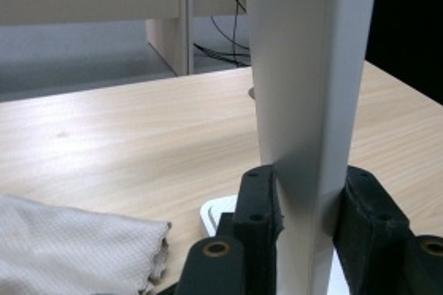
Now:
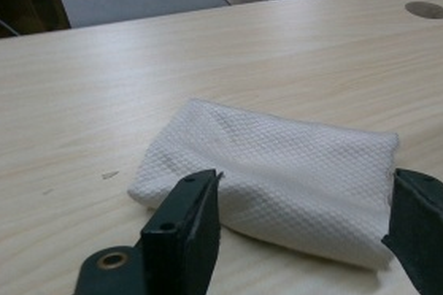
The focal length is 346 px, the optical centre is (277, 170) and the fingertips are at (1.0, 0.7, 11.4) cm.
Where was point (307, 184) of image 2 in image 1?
[82, 270]
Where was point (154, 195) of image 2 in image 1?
out of view
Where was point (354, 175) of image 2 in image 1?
[124, 259]
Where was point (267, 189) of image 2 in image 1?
[32, 280]
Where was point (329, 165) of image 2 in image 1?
[108, 251]
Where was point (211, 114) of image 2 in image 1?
[16, 210]
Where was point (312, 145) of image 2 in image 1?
[98, 233]
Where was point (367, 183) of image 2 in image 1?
[133, 265]
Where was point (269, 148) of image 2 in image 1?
[62, 237]
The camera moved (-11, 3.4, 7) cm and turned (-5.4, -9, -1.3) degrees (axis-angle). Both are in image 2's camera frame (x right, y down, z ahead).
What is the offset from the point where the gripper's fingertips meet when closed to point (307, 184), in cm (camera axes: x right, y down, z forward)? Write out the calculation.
Same point in image 1: (82, 270)
Lens distortion: small
With the camera's turn undone = (82, 270) rotated by (5.4, 9, 1.3) degrees = (150, 226)
Shift in x = 150 - 307 = -157 px
Pixels from centre = 150 - 277 = -127 px
Depth = (focal length * move right - pixels from centre * move ahead) / shift = (346 * (-11) - (-127) * 7) / (-157) = (-3806 - (-889)) / (-157) = -2917 / (-157) = 18.6 cm
Right of the camera = (x - centre x) * depth / focal length = (307 - 277) * 18.6 / 346 = 1.6 cm
Down from the camera = (y - centre y) * depth / focal length = (184 - 170) * 18.6 / 346 = 0.8 cm
From the fingertips = (right, down, depth) - fingertips = (1.6, 0.8, 18.6) - (1.0, 0.7, 11.4) = (0.6, 0.1, 7.2) cm
Between the fingers? no
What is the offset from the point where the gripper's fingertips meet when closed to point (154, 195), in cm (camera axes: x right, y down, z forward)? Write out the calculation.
Same point in image 1: out of view, so can't triangulate
Depth by eye ~ 17.4 cm
Right of the camera = (x - centre x) * depth / focal length = (154 - 277) * 17.4 / 346 = -6.2 cm
Down from the camera = (y - centre y) * depth / focal length = (195 - 170) * 17.4 / 346 = 1.3 cm
From the fingertips = (right, down, depth) - fingertips = (-6.2, 1.3, 17.4) - (1.0, 0.7, 11.4) = (-7.2, 0.6, 6.0) cm
Between the fingers? no
